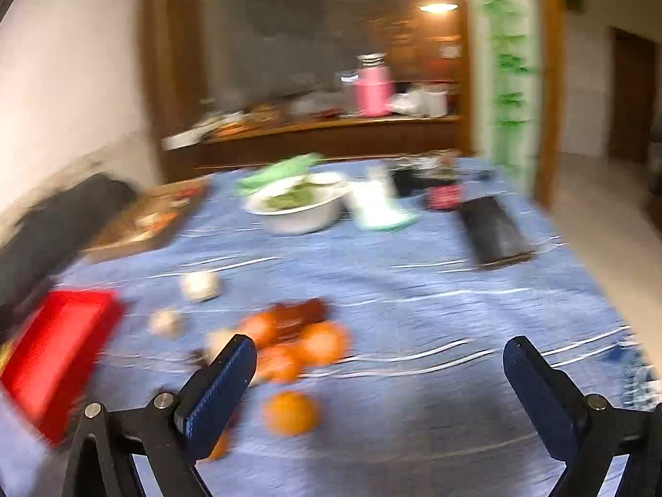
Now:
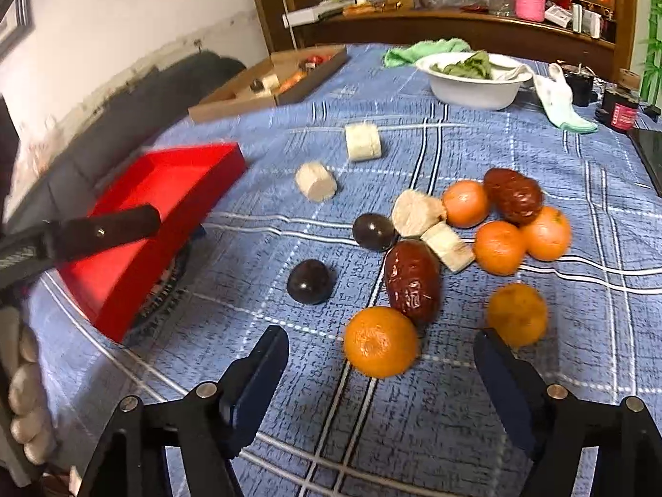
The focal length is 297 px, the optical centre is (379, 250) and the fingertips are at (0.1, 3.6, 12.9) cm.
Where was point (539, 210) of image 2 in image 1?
[304, 330]
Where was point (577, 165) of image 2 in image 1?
[373, 269]
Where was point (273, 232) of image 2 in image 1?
[139, 367]
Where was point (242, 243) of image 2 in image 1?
[121, 376]
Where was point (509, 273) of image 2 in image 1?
[287, 383]
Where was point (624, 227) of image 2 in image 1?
[412, 316]
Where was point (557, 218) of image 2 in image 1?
[329, 329]
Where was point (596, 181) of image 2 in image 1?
[389, 279]
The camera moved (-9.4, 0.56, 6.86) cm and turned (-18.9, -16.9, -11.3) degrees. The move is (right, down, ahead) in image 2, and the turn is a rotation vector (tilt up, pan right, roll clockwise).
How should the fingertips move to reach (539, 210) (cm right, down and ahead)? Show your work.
Match in image 1: (304, 330)
Lens distortion: too large to triangulate
Depth ≈ 16.0 cm
Right of the camera ≈ 9.6 cm
Down from the camera ≈ -2.4 cm
Offset = (right, down, depth) - fingertips = (9.6, -2.4, 16.0) - (0.1, 3.6, 12.9) = (9.5, -6.0, 3.1) cm
Between the fingers? no
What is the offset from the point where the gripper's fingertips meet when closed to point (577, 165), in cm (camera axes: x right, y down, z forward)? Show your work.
Match in image 1: (373, 269)
Lens distortion: too large to triangulate
Depth ≈ 20.7 cm
Right of the camera ≈ 17.1 cm
Down from the camera ≈ -7.3 cm
Offset = (right, down, depth) - fingertips = (17.1, -7.3, 20.7) - (0.1, 3.6, 12.9) = (17.0, -10.9, 7.8) cm
Between the fingers? no
